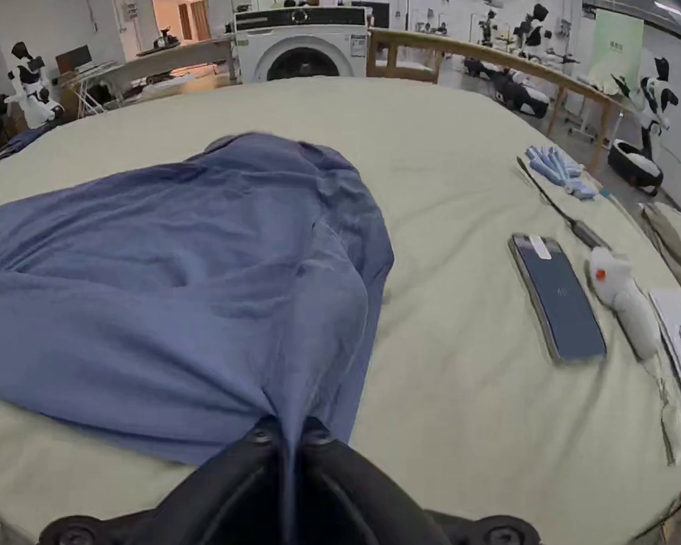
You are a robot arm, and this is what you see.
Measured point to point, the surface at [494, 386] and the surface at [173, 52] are 1653 mm apart.
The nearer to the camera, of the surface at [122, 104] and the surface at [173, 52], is the surface at [173, 52].
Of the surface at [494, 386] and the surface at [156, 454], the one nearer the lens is the surface at [156, 454].
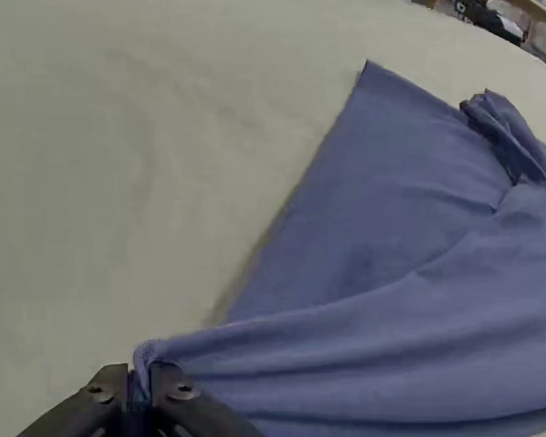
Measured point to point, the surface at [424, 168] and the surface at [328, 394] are 211 mm apart.
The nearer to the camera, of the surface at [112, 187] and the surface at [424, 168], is the surface at [112, 187].
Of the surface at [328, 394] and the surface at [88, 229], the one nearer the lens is the surface at [328, 394].
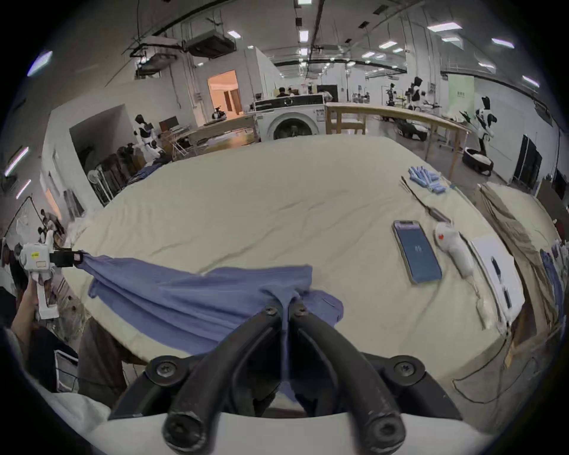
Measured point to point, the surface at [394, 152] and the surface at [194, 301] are 932 mm apart.
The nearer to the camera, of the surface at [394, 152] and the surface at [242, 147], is the surface at [394, 152].
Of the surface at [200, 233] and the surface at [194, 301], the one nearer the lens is the surface at [194, 301].
